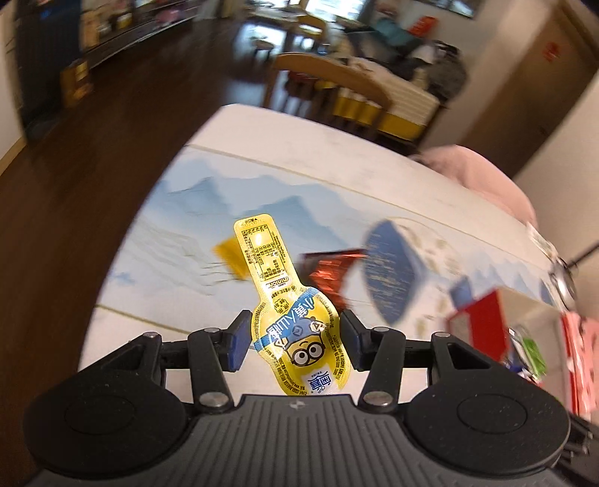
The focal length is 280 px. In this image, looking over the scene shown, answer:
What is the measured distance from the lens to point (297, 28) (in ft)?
10.382

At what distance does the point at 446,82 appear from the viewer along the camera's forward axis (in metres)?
1.552

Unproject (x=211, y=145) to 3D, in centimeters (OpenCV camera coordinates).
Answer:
(-14.1, -17.4, 42.9)

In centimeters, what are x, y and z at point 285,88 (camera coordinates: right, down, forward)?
(-10.0, -145.8, 225.4)

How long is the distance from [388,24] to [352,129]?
2.470 metres

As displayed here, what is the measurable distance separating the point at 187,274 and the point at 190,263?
14mm

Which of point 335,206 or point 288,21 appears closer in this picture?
point 335,206

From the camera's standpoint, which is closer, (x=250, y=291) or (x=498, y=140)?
(x=250, y=291)

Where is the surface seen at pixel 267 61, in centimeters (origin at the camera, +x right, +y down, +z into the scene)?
(-31.2, -200.3, 249.8)

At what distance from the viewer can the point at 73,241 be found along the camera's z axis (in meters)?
0.951

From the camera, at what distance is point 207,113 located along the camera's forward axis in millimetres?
1692

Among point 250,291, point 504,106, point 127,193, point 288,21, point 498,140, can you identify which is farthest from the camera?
point 288,21

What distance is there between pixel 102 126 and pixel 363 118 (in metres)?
1.786

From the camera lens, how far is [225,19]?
3241 millimetres

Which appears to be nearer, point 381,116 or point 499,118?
point 381,116

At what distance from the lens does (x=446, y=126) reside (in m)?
1.878

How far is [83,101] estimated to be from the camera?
140.0cm

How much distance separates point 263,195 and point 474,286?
412 mm

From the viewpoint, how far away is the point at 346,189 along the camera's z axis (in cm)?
46.8

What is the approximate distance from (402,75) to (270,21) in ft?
6.152

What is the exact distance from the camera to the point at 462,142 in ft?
6.499

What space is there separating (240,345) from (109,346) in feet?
0.693

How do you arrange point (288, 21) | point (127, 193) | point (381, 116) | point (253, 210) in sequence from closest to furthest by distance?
1. point (253, 210)
2. point (381, 116)
3. point (127, 193)
4. point (288, 21)
